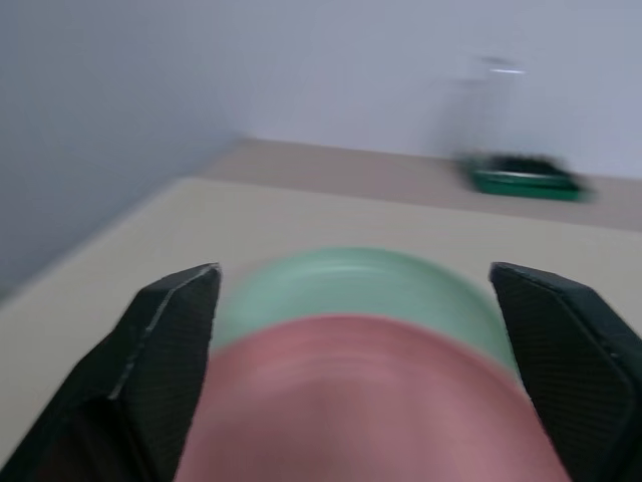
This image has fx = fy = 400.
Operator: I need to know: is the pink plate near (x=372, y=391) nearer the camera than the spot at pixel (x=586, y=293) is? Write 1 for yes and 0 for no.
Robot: 0
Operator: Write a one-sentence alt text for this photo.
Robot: A blurry view between two black gripper fingers of round pink and light green dishes on a pale table.
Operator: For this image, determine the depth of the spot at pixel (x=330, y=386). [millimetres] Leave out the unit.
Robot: 204
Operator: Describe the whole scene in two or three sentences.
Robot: A gripper with two black fingers is over a pale tabletop, with a pink plate-like object between the fingers and a light green one just behind it. Further back, near a plain pale wall, there is a blurry dark green object. The whole image is rather out of focus.
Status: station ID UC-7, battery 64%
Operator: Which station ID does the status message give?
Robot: The station ID is UC-7.
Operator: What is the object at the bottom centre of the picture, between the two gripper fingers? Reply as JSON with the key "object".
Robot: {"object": "pink plate"}
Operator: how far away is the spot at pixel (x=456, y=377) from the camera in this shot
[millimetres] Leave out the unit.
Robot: 193
